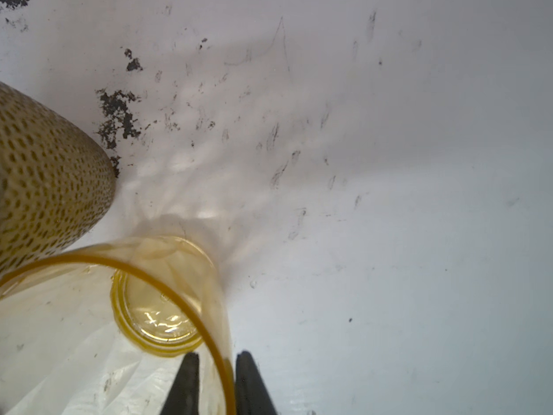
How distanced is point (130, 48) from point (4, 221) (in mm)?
123

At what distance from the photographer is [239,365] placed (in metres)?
0.087

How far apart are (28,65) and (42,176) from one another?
0.117 m

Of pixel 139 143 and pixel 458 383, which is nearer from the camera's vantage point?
pixel 139 143

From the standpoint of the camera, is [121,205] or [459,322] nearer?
[121,205]

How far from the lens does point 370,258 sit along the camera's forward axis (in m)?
0.174

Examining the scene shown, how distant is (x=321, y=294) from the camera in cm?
17.3

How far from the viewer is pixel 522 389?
0.188 meters

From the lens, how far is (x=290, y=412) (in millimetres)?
177

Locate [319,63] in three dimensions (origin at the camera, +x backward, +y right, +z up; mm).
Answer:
(-163, 21, 72)

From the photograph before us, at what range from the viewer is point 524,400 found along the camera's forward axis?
18.8 centimetres

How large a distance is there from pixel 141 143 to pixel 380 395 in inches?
7.33

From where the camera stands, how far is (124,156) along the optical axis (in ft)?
0.510

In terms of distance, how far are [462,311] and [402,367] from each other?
4.2 cm

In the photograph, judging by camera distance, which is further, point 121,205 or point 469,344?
point 469,344

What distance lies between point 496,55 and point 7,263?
22.7 centimetres

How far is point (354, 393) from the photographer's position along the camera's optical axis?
7.05 inches

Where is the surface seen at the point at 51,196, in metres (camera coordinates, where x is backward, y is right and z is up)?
(-0.085, -0.074, 0.003)

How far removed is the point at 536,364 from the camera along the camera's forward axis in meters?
0.187

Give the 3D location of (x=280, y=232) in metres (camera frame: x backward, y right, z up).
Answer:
(-0.168, 0.000, -0.013)

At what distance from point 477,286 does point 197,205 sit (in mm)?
153
